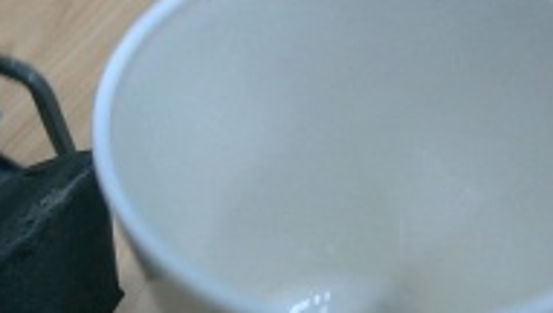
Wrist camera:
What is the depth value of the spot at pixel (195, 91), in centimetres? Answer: Estimated at 11 cm.
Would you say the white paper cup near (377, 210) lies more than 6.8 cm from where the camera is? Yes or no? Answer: yes
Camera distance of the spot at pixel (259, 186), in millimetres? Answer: The spot at pixel (259, 186) sits about 130 mm away.
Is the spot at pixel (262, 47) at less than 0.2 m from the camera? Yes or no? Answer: yes
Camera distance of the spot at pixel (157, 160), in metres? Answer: Looks like 0.09 m.
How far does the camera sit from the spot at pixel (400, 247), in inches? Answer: 6 in or so.
